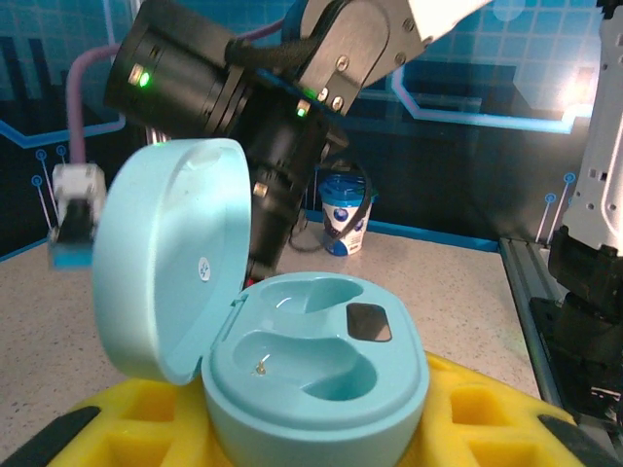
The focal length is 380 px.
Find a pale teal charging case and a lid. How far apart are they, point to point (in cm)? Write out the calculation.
Pale teal charging case: pixel (165, 311), depth ~ 6.4 cm
Lid: pixel (173, 235), depth ~ 7.0 cm
Offset in the image plane ~ 1.3 cm
Depth offset = 7.0 - 6.4 = 0.6 cm
Total distance = sqrt(offset in the image plane**2 + depth offset**2) = sqrt(1.3**2 + 0.6**2) = 1.4 cm
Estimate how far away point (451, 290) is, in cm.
52.6
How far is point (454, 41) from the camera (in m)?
0.604
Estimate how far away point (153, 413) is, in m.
0.068
